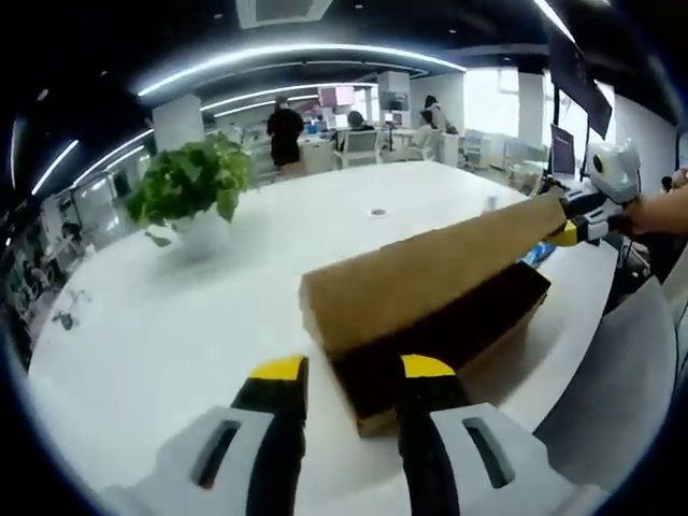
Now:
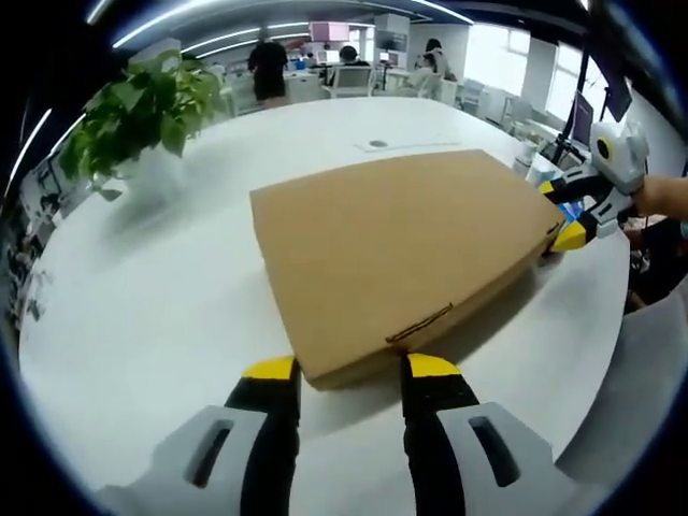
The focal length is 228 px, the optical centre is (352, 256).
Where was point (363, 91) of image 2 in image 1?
[372, 156]
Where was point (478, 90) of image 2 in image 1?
[479, 139]
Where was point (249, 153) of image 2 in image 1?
[279, 221]
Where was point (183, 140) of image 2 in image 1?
[232, 211]
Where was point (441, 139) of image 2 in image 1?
[431, 201]
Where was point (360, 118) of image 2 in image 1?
[366, 189]
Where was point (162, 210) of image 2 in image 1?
[211, 260]
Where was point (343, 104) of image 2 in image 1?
[352, 175]
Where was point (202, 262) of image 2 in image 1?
[252, 298]
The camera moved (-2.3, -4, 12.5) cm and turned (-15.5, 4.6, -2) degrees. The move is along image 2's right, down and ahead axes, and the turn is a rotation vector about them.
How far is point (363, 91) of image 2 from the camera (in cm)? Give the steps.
Same point in image 1: (372, 156)
Lens distortion: too large to triangulate
Estimated depth ≈ 217.5 cm
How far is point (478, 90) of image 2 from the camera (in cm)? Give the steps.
Same point in image 1: (479, 139)
Lens distortion: too large to triangulate
Estimated depth ≈ 319.1 cm
